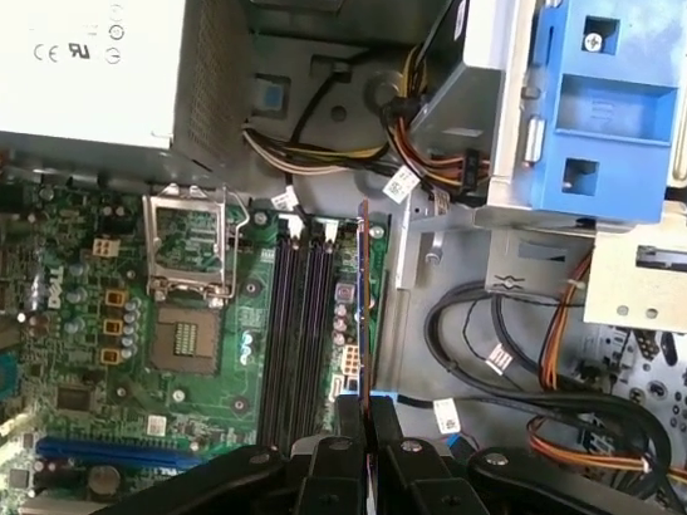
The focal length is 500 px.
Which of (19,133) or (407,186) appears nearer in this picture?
(19,133)

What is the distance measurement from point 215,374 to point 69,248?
119 mm

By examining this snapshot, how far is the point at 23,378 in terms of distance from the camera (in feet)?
0.99

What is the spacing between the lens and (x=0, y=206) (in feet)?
0.91

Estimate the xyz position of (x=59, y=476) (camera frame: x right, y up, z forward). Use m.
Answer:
(-0.179, -0.138, 0.300)

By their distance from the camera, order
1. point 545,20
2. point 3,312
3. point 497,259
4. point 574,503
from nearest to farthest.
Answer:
point 574,503, point 545,20, point 497,259, point 3,312

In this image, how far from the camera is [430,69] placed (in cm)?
23.4

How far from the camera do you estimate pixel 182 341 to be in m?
0.30

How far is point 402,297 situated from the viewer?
1.063 feet

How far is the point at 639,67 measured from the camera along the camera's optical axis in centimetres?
15.7

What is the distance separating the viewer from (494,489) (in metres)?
0.10

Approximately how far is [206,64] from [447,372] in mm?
228

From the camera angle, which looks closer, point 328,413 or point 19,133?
point 19,133

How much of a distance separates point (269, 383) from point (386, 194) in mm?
140

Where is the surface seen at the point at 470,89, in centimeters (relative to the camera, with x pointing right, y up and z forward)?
(4.7, 6.2, 18.7)

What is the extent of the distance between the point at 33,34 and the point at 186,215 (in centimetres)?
15.1

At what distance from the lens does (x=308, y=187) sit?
1.029 ft

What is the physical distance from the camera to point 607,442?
30.3cm

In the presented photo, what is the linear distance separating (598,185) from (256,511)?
5.35 inches

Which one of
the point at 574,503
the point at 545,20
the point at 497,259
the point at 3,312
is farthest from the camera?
the point at 3,312

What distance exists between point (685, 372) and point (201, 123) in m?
0.26

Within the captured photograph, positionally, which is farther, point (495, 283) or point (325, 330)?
point (325, 330)

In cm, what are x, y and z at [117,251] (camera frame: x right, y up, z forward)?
(-13.8, 0.3, 29.8)
